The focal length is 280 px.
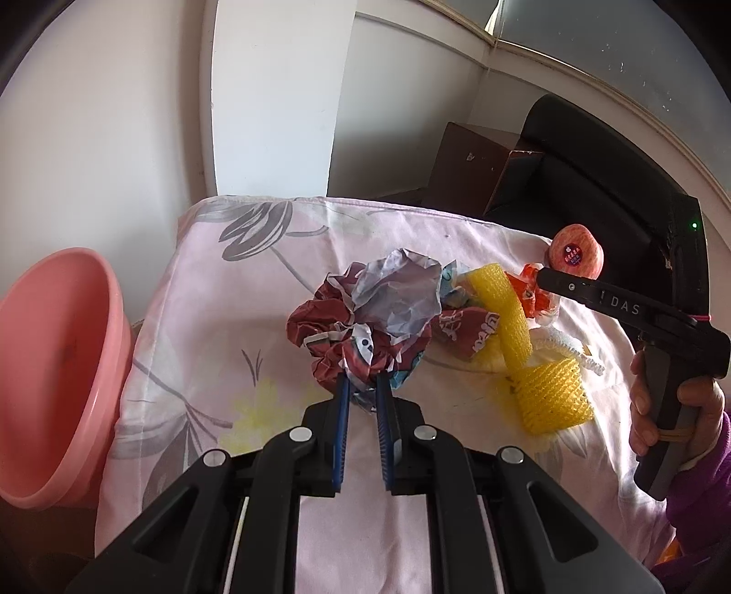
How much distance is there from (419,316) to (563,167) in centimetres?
106.4

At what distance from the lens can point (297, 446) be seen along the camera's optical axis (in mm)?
72

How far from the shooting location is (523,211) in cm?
78.9

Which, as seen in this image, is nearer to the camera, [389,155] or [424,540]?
[424,540]

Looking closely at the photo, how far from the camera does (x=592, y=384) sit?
0.662 ft

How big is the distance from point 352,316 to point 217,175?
46.1 centimetres

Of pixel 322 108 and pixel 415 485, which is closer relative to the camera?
pixel 415 485

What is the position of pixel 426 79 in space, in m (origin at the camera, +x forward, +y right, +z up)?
(0.813, 0.248, 0.909)

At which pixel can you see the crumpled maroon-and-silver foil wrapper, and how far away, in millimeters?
(370,315), 132 millimeters

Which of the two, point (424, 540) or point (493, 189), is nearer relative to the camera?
point (424, 540)

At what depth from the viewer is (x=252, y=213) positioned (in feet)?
0.806

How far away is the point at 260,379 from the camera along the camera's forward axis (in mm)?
160

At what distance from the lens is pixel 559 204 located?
78.5cm

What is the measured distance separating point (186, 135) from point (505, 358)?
630 mm

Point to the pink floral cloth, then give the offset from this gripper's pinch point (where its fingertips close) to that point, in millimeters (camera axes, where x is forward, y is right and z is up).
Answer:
(219, 320), offset (47, -100, 28)

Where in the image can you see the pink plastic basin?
[50, 365]

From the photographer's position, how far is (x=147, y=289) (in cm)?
55.2

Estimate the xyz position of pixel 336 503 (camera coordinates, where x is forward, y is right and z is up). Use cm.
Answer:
(12.2, -1.4, -10.1)

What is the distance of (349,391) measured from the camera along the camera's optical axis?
0.355 ft

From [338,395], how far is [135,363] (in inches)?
5.41
